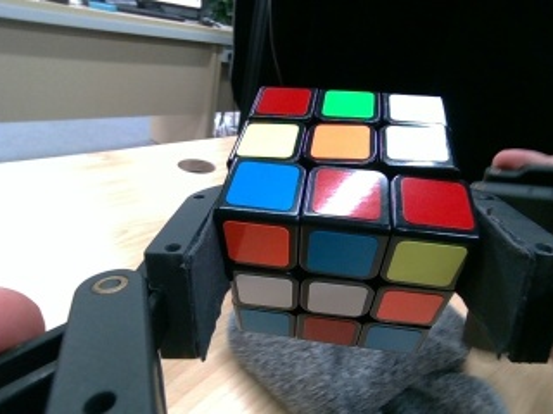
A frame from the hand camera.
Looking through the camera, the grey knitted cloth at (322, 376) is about 0.212 metres away.
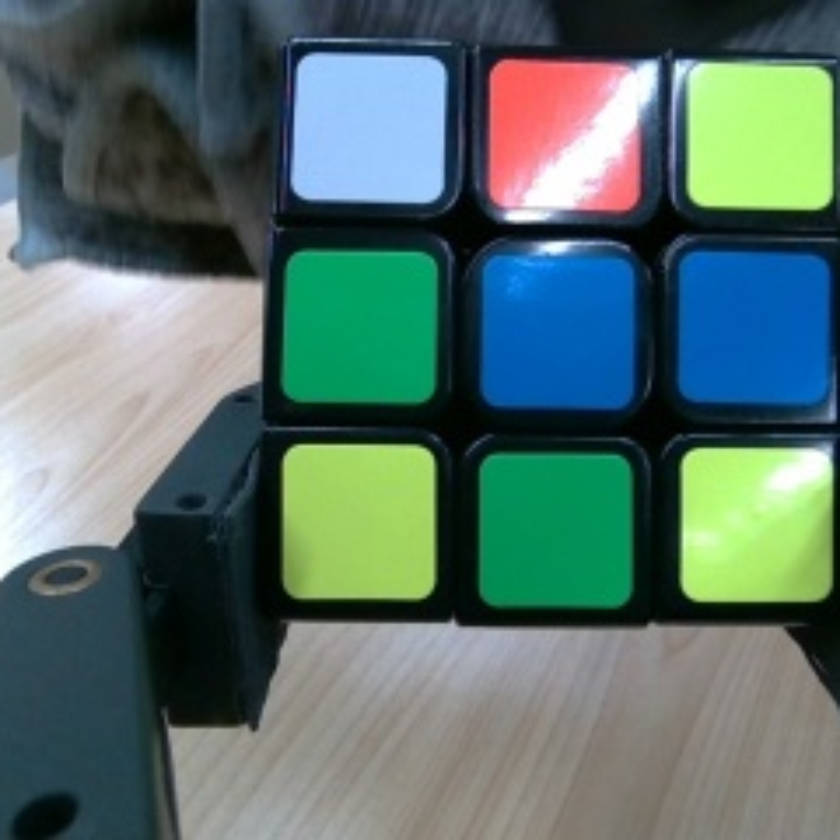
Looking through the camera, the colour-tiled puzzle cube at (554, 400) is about 0.081 metres away.
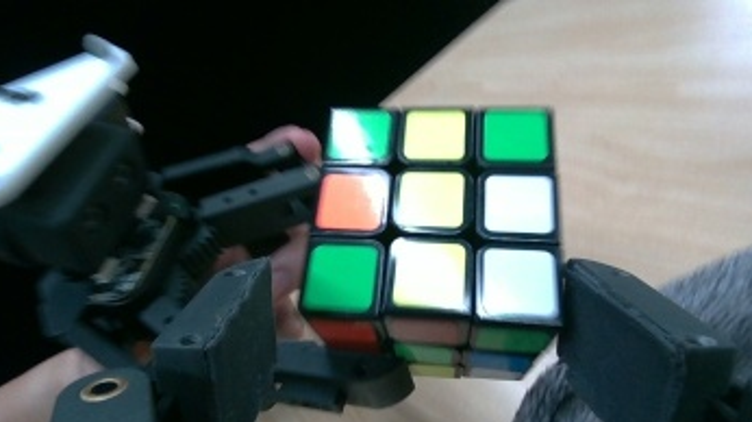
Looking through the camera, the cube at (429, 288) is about 0.091 metres away.
